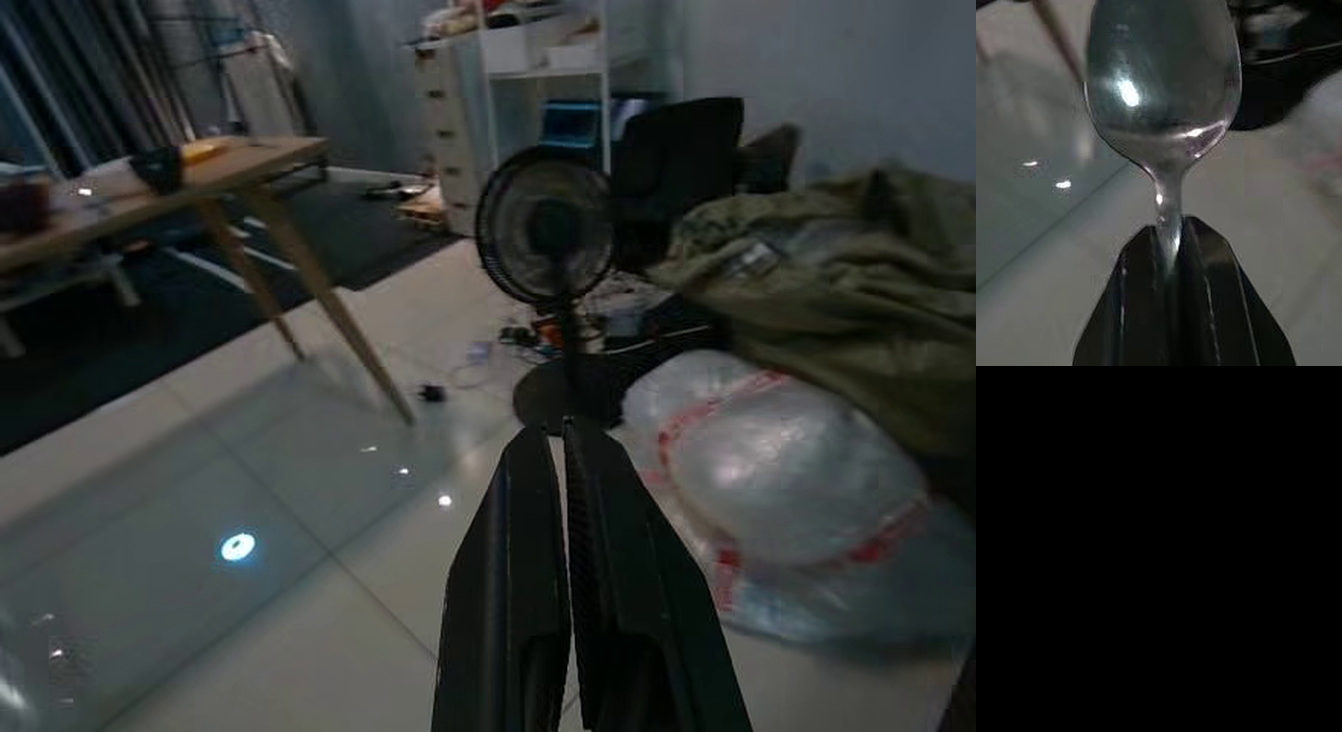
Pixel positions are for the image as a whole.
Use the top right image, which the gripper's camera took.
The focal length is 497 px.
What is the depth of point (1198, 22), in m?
0.125
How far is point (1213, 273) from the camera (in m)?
0.081
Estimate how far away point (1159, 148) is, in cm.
11.9
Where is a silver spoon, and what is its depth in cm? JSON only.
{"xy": [1163, 52], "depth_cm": 12.0}
